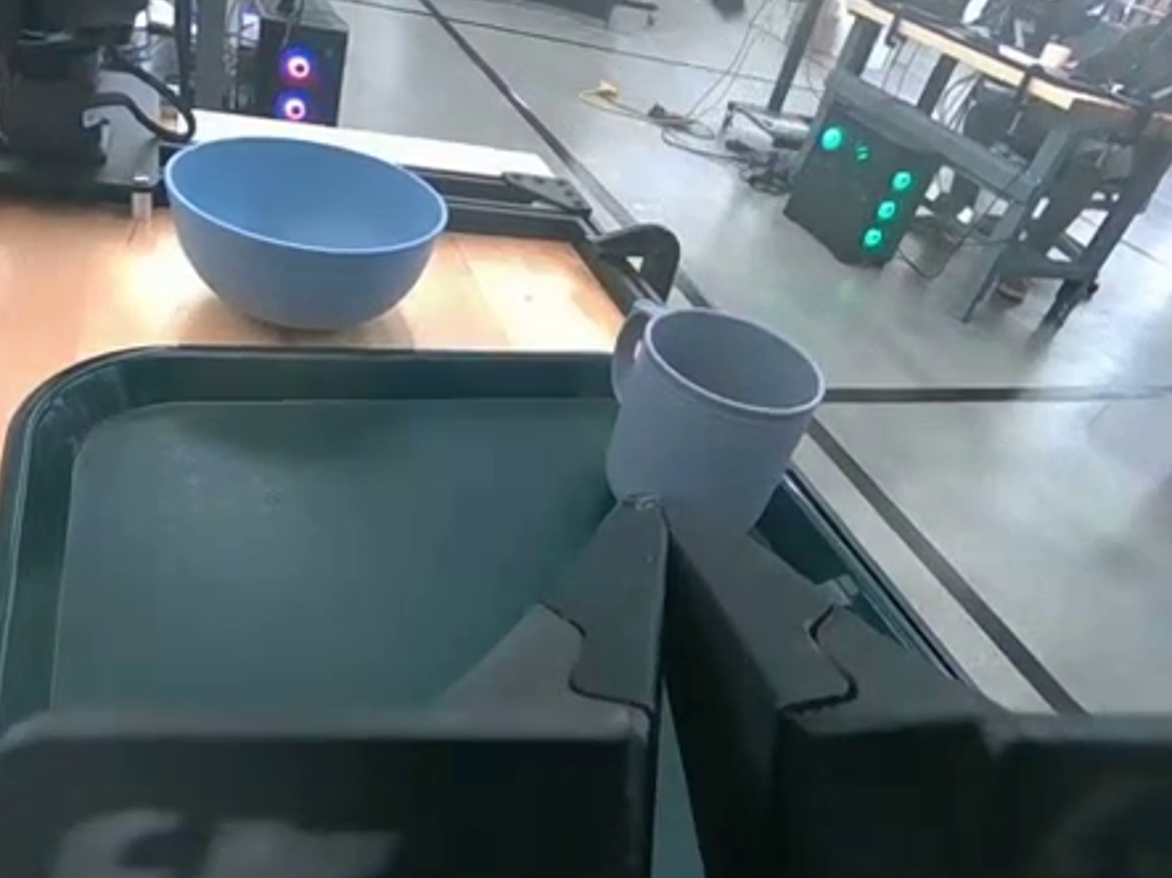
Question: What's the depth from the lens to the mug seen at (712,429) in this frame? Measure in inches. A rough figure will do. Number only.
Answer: 15

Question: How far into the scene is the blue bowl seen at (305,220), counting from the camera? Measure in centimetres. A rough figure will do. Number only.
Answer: 53

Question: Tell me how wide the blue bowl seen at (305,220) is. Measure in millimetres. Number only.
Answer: 128

